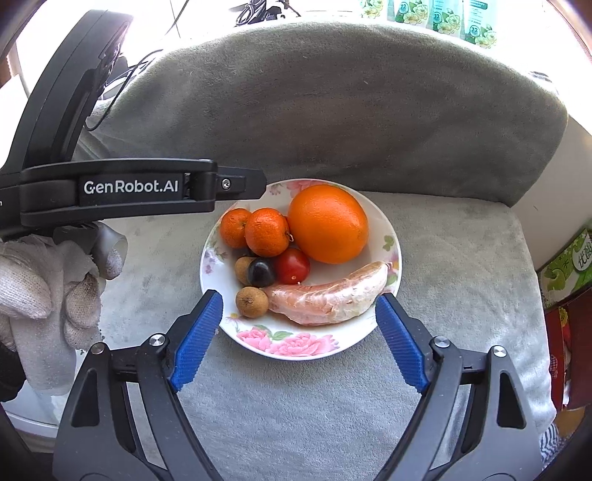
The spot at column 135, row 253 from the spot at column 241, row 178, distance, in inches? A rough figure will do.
about 9 in
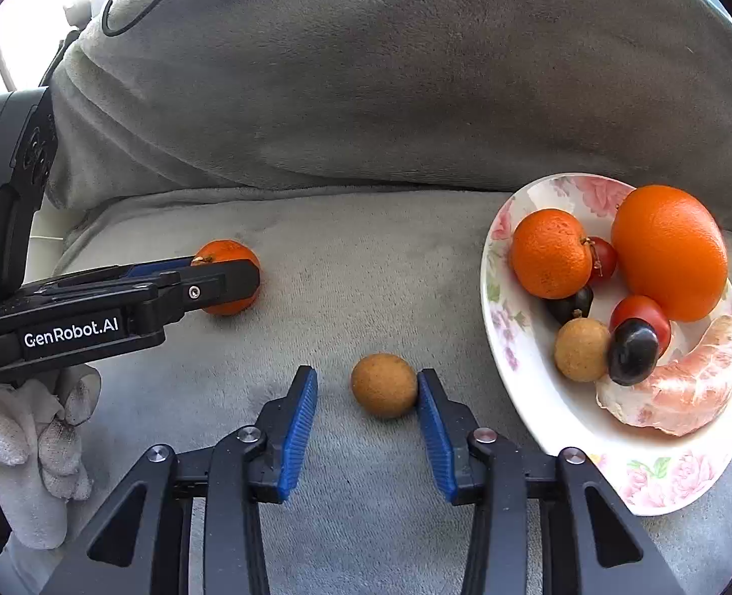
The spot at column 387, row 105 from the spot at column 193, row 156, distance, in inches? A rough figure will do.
about 6 in
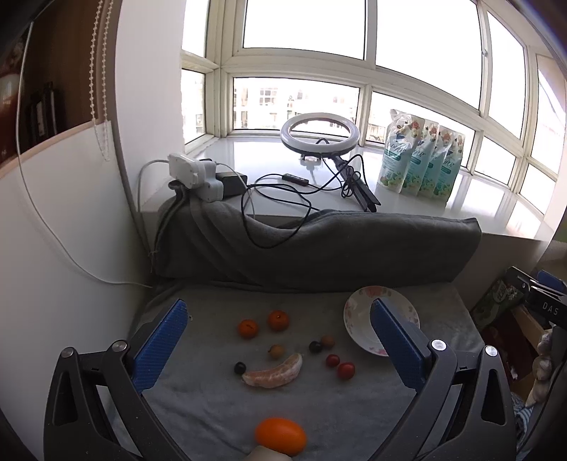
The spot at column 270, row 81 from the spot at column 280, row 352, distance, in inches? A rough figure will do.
about 42 in
